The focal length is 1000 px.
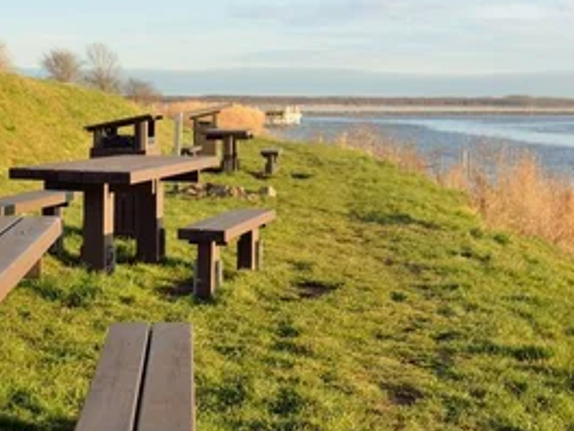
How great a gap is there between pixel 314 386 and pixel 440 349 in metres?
1.31

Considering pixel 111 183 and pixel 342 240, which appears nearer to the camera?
pixel 111 183

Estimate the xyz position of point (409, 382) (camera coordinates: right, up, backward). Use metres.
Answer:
(0.65, -0.89, -5.48)

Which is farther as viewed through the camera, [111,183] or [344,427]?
[111,183]

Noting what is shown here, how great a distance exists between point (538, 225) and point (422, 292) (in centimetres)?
690

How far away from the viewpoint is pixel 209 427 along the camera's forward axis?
4.48 metres

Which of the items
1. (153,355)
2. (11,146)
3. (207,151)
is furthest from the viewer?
(207,151)

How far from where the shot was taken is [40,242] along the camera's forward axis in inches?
169

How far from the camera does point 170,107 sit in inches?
1444

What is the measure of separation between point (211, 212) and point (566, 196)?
627 cm

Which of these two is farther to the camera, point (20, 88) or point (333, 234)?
point (20, 88)

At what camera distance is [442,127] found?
218 ft

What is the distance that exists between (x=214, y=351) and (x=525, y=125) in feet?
240

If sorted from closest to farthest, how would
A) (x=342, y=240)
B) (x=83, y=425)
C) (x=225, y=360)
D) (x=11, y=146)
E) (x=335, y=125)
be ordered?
1. (x=83, y=425)
2. (x=225, y=360)
3. (x=342, y=240)
4. (x=11, y=146)
5. (x=335, y=125)

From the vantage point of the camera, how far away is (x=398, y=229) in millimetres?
11646

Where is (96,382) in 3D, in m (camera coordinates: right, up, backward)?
(-0.66, -0.58, -3.47)

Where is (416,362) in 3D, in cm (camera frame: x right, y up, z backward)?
(75, -85, -594)

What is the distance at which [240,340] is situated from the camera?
612 cm

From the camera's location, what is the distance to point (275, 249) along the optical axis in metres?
9.78

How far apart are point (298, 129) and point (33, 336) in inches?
1598

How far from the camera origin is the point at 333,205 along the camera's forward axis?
13.8 metres

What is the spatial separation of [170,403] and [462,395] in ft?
7.91

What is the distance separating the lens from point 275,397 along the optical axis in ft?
16.4
